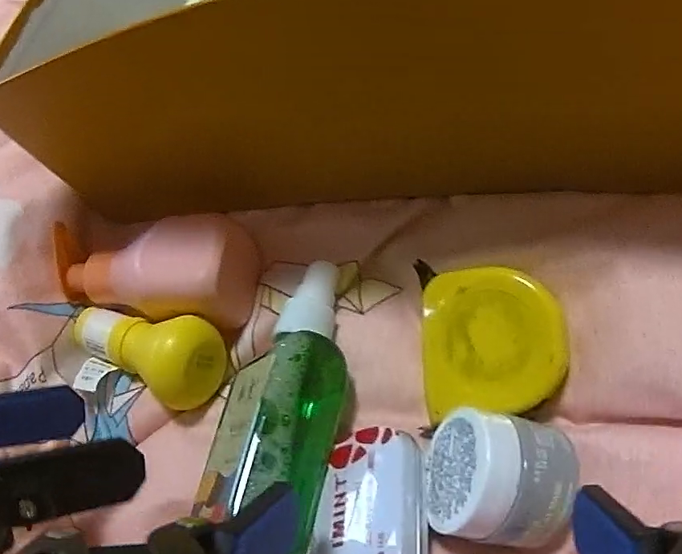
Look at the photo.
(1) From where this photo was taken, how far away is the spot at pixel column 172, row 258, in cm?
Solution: 24.4 cm.
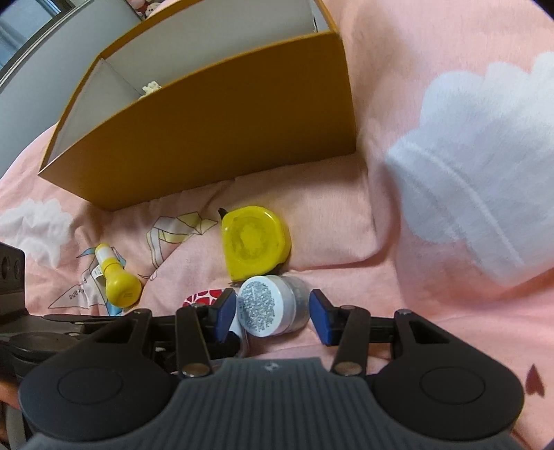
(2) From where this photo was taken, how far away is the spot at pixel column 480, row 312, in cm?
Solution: 10.4 cm.
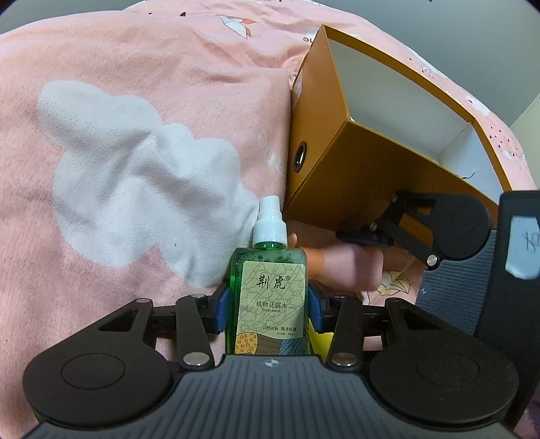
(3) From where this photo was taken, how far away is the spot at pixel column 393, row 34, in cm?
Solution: 136.9 cm.
